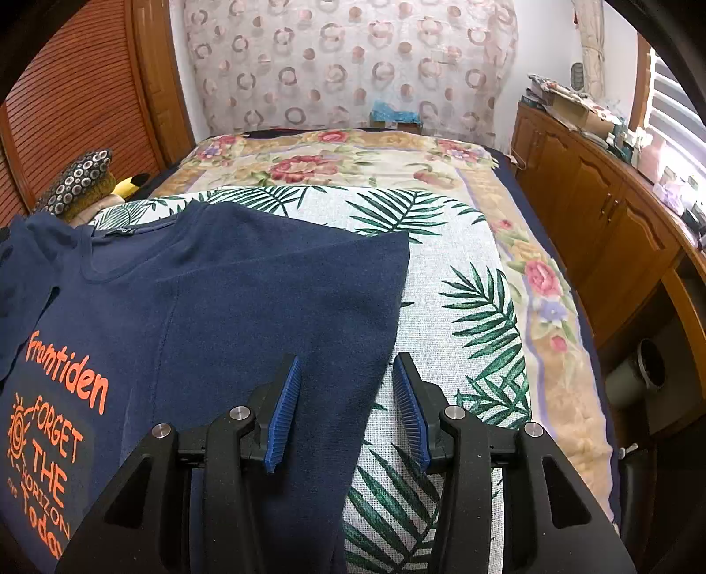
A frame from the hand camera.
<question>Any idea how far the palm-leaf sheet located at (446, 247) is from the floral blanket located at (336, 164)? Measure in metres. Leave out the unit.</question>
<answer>0.842</answer>
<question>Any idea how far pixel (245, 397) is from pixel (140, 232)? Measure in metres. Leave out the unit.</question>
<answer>0.222</answer>
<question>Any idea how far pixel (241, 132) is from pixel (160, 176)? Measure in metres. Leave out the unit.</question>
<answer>1.096</answer>
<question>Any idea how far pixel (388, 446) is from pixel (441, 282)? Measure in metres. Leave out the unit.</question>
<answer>0.099</answer>
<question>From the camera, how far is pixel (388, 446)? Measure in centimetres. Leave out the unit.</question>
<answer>10.3</answer>
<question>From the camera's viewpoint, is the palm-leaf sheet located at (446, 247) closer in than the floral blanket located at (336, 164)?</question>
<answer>Yes.</answer>
